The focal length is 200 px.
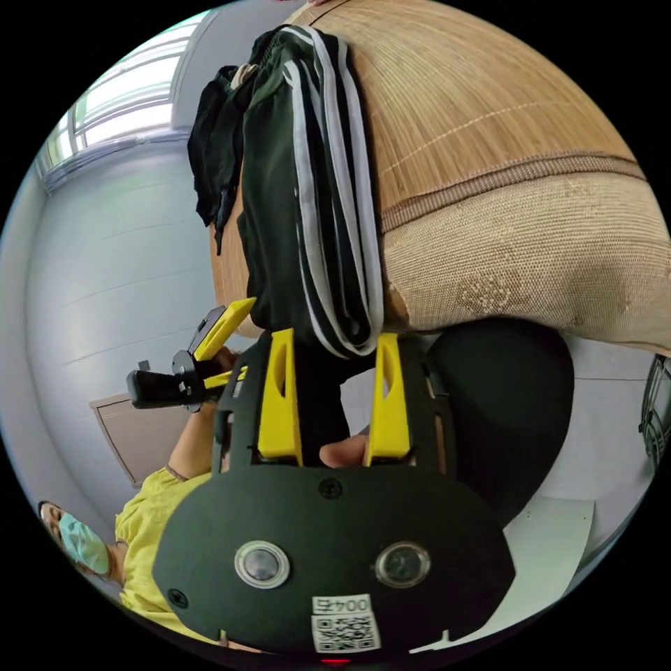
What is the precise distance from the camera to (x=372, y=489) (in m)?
0.044

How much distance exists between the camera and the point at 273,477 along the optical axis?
46mm

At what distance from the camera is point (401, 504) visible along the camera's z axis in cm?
4.0

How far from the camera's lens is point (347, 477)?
0.047m

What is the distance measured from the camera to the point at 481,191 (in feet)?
0.167

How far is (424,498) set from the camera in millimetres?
41

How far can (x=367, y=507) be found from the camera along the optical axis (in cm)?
4.0

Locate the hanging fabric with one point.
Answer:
[314,210]
